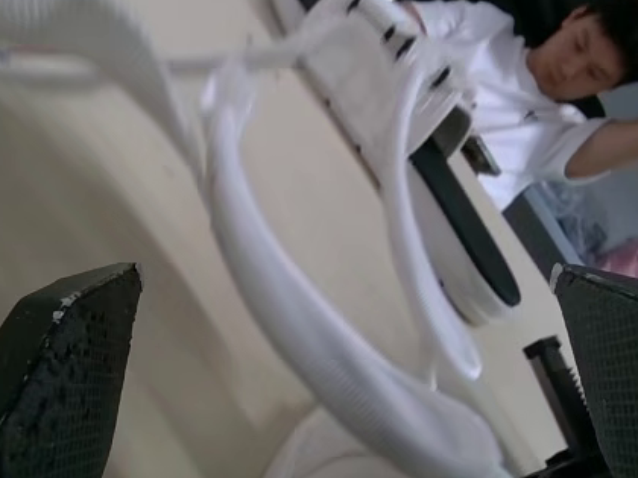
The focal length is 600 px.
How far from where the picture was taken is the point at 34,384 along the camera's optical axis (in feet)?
0.20

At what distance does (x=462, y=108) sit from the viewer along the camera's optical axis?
38.8 cm

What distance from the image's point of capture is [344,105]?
36.7cm

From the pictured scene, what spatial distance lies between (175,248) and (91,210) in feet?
0.10

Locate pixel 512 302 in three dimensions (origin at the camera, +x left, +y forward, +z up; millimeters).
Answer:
(-117, 366, -39)

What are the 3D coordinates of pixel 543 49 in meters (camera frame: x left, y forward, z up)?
(-0.430, 1.160, 0.365)

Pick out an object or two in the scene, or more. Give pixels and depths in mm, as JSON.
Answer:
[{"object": "white shirt", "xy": [508, 87], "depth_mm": 1139}]

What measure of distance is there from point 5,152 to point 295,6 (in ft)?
0.86

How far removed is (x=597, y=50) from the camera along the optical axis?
3.500 feet

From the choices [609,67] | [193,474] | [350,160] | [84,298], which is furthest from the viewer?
[609,67]

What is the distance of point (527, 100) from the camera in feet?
3.75

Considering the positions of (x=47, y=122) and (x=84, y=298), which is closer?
(x=84, y=298)

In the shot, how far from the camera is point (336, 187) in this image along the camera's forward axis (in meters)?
0.32

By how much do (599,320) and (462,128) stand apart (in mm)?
331

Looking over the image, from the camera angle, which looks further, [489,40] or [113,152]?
[489,40]

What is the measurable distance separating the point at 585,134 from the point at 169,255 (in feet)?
3.59

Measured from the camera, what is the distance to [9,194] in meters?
0.14

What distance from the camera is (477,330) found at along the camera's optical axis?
0.37 meters
